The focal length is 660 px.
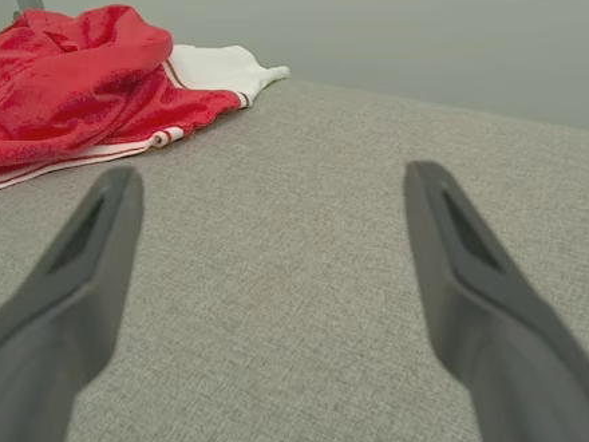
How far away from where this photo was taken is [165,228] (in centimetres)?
35.3

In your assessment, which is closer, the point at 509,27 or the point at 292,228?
the point at 292,228

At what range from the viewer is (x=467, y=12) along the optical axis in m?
0.698

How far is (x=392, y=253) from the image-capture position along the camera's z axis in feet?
1.067

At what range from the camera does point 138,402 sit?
27.0cm

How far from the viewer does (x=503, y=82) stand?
2.379 feet

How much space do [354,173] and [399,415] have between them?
16.4 cm

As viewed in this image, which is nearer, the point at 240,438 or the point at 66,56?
the point at 240,438

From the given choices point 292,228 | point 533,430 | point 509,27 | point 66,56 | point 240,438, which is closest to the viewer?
point 533,430

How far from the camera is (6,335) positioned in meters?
0.074

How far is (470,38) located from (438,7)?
0.049 m

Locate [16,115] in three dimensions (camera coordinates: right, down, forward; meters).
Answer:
(-0.175, -0.065, 0.399)

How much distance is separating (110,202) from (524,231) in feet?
0.910

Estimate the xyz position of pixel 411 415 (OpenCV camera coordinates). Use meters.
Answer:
(0.043, 0.070, 0.255)

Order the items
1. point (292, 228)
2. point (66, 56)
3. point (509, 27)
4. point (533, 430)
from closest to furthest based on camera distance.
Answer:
point (533, 430) < point (292, 228) < point (66, 56) < point (509, 27)

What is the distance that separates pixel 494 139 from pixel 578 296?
0.487ft

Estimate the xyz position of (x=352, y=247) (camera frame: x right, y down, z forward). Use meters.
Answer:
(0.028, 0.012, 0.330)

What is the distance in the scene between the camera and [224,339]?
290 mm

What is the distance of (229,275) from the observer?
0.320 metres

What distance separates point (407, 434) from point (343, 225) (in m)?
0.121

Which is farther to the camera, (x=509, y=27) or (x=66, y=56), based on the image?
(x=509, y=27)

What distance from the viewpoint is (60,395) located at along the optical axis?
2.92 inches
